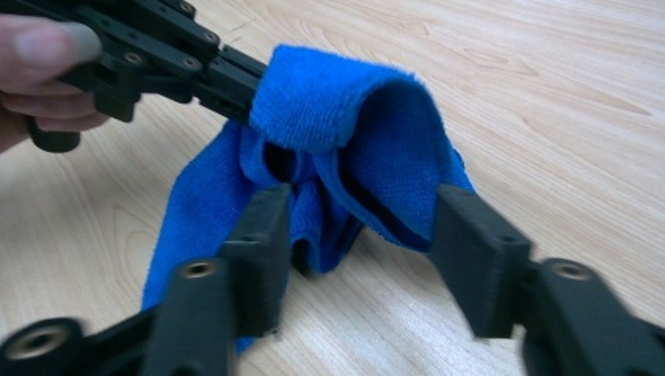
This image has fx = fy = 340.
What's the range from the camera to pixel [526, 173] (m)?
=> 0.202 m.
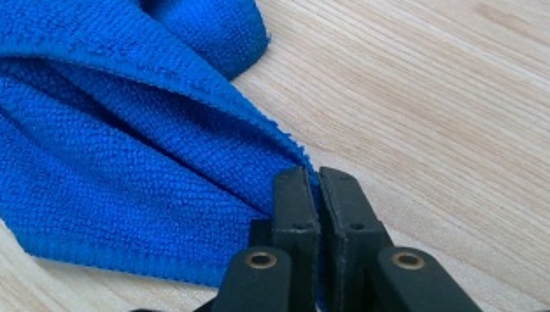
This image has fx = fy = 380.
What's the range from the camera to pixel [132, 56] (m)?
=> 0.092 m.
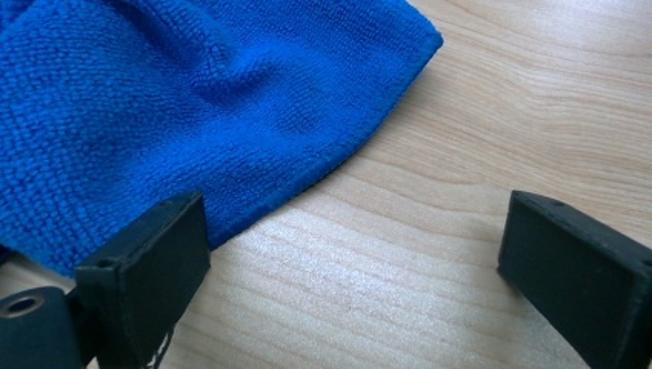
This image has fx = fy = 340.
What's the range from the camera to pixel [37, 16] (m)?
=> 0.102 m.
